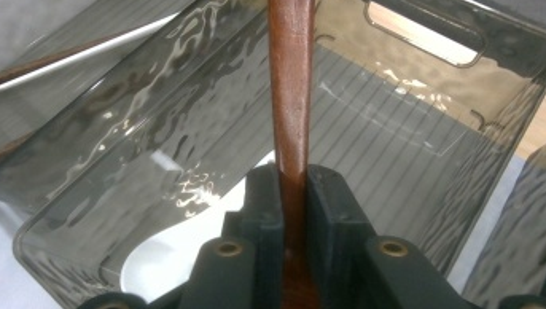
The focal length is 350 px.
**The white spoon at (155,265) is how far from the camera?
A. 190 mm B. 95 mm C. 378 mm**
A

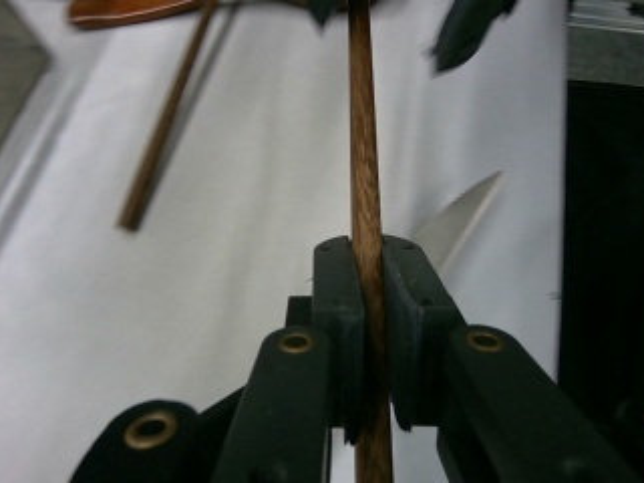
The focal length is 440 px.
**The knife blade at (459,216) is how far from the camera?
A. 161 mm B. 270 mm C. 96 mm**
A

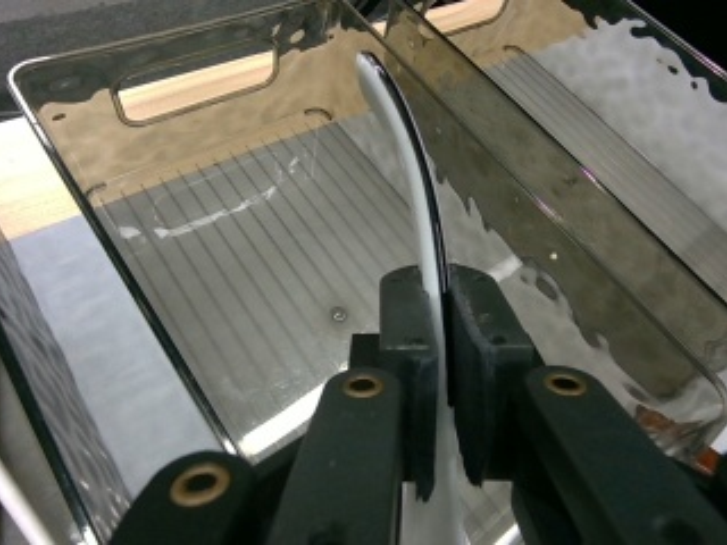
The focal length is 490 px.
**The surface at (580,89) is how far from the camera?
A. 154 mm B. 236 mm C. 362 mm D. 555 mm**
C

